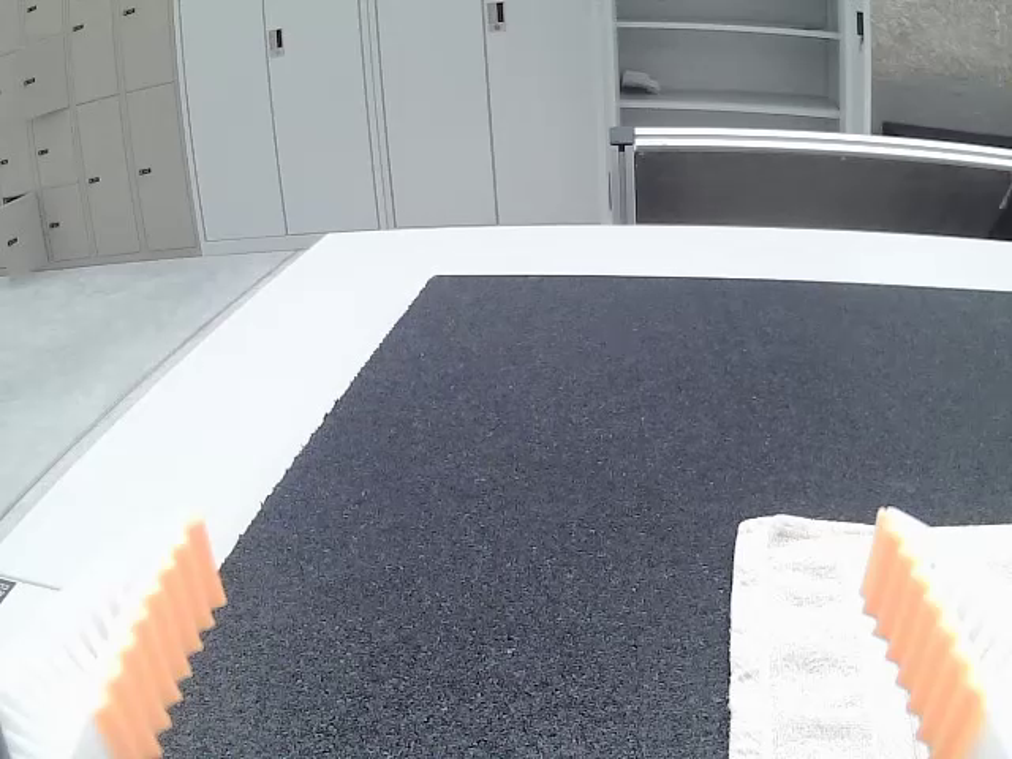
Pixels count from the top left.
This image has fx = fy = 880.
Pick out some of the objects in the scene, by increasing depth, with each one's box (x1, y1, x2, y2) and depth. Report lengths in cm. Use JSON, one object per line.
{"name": "white towel", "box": [729, 515, 1012, 759], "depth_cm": 36.3}
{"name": "dark gray mat", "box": [166, 278, 1012, 757], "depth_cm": 48.3}
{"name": "beige locker", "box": [119, 0, 176, 92], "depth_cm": 327.5}
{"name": "gray metal cabinet", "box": [264, 0, 378, 234], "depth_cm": 336.8}
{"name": "beige locker", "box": [16, 36, 70, 119], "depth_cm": 337.5}
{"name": "beige locker", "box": [70, 0, 119, 104], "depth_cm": 340.4}
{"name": "beige locker", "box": [32, 109, 77, 187], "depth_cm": 359.0}
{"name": "beige locker", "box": [77, 98, 139, 256], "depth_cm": 366.5}
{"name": "beige locker", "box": [128, 84, 198, 251], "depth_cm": 369.4}
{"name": "beige locker", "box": [0, 193, 47, 274], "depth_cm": 371.5}
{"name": "beige locker", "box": [41, 183, 92, 261], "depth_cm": 377.8}

